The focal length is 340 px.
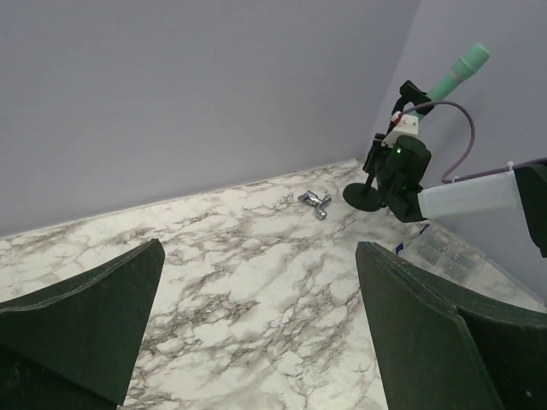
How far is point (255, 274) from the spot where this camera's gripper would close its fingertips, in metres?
0.516

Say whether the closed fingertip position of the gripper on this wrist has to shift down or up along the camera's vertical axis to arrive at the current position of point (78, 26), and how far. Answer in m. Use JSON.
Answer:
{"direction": "up", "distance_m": 0.290}

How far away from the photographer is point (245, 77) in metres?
0.694

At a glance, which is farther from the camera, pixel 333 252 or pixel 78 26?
pixel 333 252

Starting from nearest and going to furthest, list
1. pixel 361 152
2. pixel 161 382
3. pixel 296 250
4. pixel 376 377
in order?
pixel 161 382 → pixel 376 377 → pixel 296 250 → pixel 361 152

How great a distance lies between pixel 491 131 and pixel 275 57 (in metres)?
0.518

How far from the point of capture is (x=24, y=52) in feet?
1.568

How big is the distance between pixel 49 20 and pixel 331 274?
629mm

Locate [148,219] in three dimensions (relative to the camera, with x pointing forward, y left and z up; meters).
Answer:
(0.719, 0.274, -0.021)

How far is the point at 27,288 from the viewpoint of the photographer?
0.558m

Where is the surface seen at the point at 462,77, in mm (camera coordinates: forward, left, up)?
(652, -368, 260)

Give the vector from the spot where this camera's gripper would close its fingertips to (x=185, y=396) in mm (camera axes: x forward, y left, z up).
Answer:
(316, 121, -245)

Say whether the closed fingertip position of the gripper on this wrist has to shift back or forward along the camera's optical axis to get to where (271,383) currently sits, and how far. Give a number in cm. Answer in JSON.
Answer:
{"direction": "forward", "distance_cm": 35.0}

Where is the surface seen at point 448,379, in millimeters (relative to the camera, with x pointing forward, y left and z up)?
(73, -38, -38)

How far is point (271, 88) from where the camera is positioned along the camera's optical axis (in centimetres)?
74.5

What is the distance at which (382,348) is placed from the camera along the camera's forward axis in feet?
0.382

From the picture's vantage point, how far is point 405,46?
885mm

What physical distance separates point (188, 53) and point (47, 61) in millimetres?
221

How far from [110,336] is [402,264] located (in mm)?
96

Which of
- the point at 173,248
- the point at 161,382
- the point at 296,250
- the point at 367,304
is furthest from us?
the point at 296,250

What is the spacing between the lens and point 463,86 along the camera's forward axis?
30.95 inches

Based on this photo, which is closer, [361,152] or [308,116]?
[308,116]

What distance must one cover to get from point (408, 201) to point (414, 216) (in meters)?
0.031

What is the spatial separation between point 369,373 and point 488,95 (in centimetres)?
65.1

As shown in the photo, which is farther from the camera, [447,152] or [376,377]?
[447,152]

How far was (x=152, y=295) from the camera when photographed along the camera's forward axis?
13.9 centimetres

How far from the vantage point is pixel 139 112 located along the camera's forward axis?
0.622 metres
